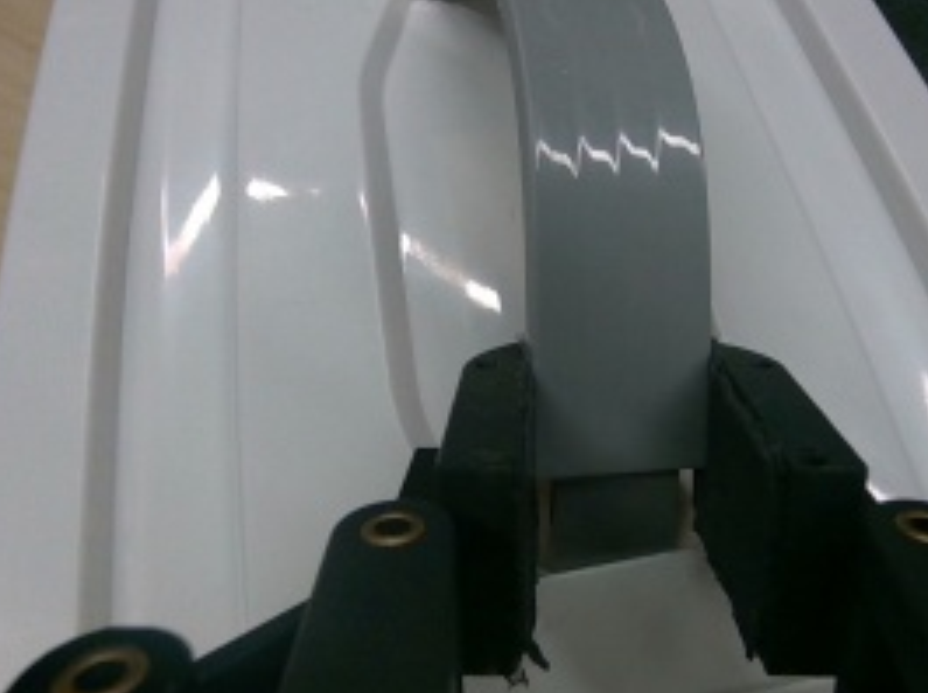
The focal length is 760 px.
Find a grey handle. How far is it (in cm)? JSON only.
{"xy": [600, 85], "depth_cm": 10.8}
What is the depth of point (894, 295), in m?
0.20
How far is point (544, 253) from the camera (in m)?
0.10
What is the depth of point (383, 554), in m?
0.07
